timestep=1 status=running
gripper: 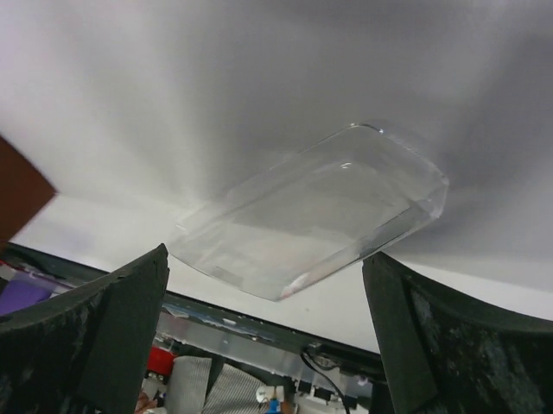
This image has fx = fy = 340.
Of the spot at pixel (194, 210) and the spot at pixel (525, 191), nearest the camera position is the spot at pixel (525, 191).
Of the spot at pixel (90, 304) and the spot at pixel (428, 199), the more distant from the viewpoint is the spot at pixel (428, 199).
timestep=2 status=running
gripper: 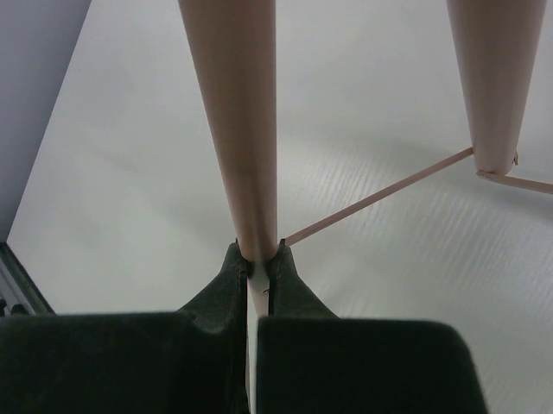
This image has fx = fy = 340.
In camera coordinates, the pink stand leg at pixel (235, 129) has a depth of 8.0 cm.
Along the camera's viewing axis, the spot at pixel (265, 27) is 6.5 cm out.
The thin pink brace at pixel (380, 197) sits 25.8 cm from the camera.
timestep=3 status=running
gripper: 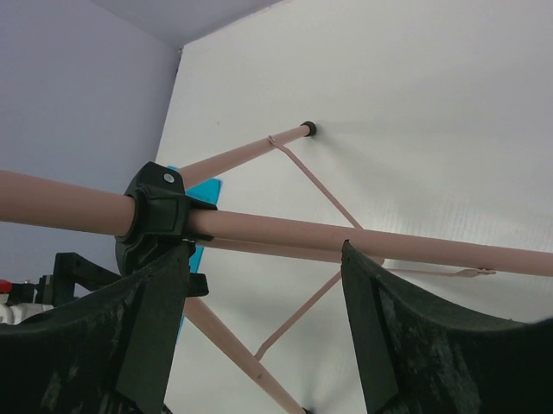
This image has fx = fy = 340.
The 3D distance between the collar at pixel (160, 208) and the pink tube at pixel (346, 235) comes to 8.7 cm.
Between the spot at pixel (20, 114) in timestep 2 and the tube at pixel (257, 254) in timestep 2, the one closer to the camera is the tube at pixel (257, 254) in timestep 2.
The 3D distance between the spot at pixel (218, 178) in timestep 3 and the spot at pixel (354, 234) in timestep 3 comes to 45.2 cm.
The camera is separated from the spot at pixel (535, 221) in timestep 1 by 10.2 cm.
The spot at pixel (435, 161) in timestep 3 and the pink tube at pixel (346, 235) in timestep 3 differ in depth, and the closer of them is the pink tube at pixel (346, 235) in timestep 3.
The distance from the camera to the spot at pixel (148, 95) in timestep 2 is 44.4 cm.
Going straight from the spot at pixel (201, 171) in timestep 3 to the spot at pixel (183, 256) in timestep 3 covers 9.9 cm.
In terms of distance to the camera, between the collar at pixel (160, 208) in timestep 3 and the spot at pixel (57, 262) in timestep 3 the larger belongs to the spot at pixel (57, 262) in timestep 3.
